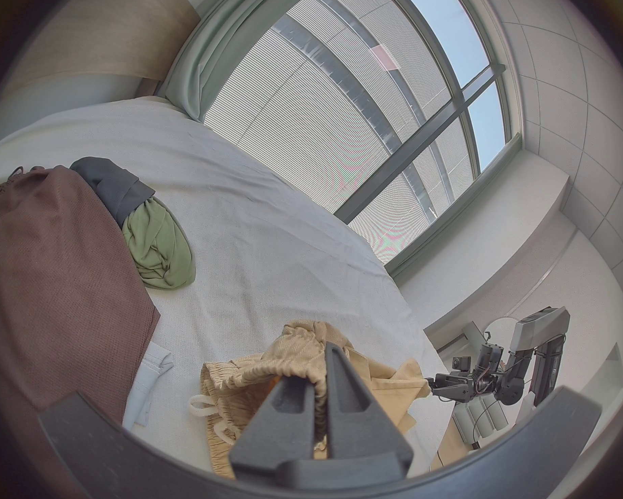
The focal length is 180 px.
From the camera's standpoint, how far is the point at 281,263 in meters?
0.420

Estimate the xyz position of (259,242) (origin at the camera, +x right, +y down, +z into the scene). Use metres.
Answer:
(-0.126, -0.018, 0.415)

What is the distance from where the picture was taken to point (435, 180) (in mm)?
1459

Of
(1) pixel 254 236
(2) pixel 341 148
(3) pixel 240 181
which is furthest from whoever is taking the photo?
(2) pixel 341 148

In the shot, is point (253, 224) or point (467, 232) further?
point (467, 232)

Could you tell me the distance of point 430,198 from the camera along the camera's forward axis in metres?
1.582

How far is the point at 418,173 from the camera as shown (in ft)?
4.481

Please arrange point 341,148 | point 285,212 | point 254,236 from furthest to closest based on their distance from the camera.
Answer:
point 341,148
point 285,212
point 254,236

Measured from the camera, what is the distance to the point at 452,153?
1.300m

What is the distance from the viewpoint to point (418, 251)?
6.123 ft

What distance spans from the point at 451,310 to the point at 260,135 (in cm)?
234.3

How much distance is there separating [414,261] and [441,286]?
0.438 m

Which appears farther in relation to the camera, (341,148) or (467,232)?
(467,232)

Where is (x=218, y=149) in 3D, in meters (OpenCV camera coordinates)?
(-0.391, -0.418, 0.629)

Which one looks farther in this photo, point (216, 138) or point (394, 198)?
point (394, 198)

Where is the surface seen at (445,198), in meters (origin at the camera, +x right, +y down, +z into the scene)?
(1.490, -0.584, 1.627)

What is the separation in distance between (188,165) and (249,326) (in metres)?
0.452

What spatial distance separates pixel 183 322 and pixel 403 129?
68.14 inches

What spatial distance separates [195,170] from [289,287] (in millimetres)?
405

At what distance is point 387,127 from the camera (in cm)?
114.3

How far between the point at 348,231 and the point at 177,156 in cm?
115.1

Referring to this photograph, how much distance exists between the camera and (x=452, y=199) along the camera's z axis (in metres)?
1.662

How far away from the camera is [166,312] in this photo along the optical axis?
17.2 cm
